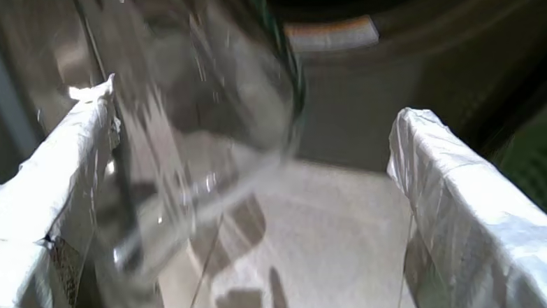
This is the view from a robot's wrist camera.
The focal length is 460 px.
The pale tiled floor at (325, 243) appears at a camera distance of 855 millimetres.
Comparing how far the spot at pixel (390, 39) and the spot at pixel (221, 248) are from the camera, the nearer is the spot at pixel (390, 39).
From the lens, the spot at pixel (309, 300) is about 809 millimetres away.
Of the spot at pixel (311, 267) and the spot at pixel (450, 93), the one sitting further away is the spot at pixel (311, 267).
